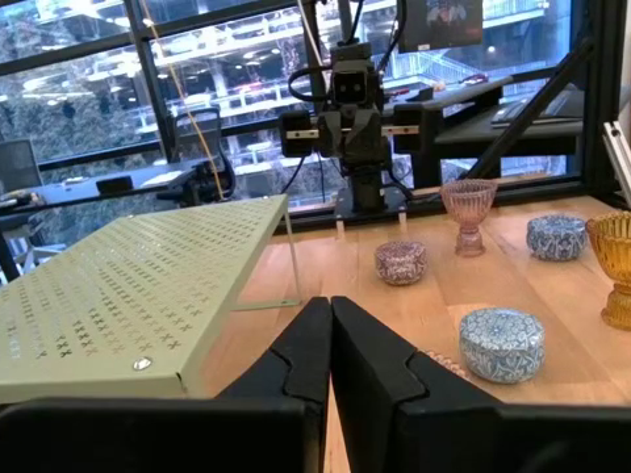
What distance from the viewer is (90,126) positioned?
3386 millimetres

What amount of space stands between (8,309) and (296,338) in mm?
314

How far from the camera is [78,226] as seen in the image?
10.995 feet

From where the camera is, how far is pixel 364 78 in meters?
0.56

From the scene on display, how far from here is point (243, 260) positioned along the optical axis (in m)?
0.32

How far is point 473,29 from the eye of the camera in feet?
4.30

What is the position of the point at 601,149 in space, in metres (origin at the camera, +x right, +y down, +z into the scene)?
(0.458, -0.140, 0.712)

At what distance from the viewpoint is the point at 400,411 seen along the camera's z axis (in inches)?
2.25

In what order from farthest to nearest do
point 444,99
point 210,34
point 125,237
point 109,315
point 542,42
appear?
point 210,34, point 542,42, point 444,99, point 125,237, point 109,315

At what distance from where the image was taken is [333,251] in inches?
26.97

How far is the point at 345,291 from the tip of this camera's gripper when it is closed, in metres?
0.44

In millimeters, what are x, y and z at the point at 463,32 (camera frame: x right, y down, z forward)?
(437, -607, 1294)

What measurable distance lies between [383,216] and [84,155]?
3455mm

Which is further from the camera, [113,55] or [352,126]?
[113,55]

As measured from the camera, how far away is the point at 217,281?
0.949 feet

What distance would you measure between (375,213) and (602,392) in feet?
1.54

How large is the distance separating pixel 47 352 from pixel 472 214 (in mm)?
506

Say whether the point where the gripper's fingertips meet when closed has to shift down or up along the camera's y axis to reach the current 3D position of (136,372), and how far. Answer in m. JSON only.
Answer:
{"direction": "down", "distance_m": 0.046}

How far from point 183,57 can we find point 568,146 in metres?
2.96

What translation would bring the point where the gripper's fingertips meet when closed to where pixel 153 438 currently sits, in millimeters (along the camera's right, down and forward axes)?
(-16, -3, -75)

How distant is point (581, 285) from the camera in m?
0.48

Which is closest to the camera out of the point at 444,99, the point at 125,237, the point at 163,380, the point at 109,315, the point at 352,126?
the point at 163,380

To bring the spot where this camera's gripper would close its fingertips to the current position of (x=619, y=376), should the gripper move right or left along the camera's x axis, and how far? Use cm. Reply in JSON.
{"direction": "right", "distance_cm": 23.4}

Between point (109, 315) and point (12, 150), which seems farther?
point (12, 150)

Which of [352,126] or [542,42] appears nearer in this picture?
[352,126]

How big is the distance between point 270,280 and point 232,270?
1.049ft

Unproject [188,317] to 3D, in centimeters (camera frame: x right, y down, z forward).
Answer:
(-7.5, 4.8, 24.6)
